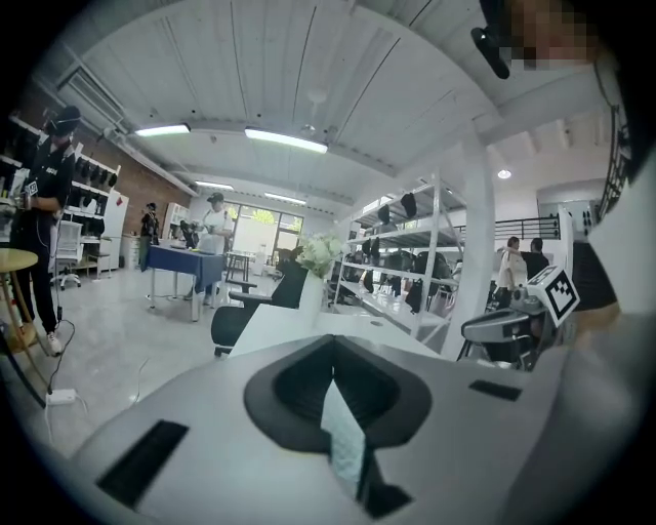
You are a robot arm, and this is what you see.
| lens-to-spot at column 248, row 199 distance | 14.8 ft |
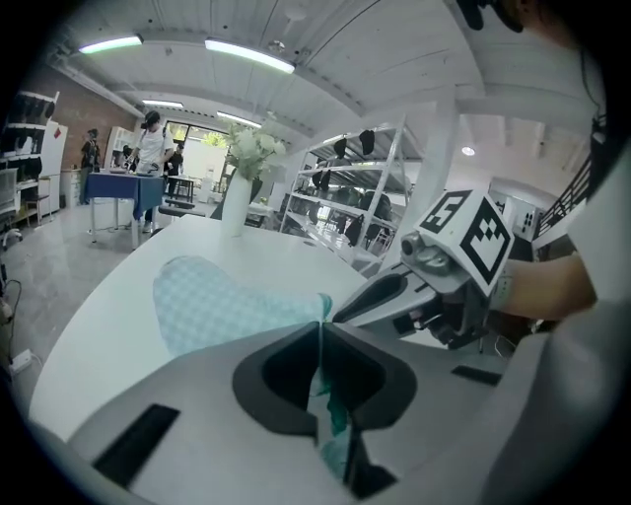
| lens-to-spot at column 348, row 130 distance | 8.7 ft |
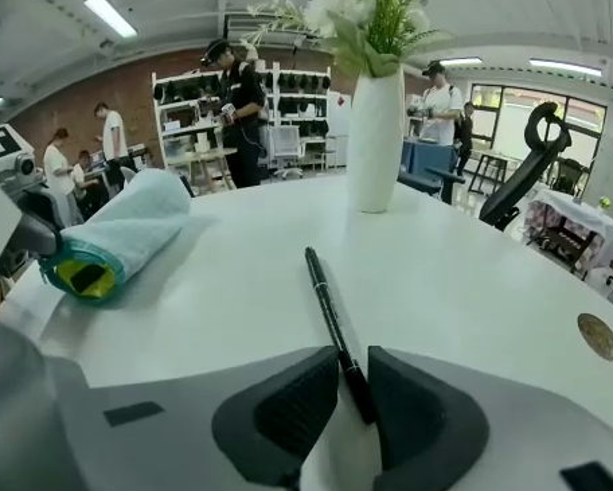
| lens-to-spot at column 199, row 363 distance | 0.4 ft |
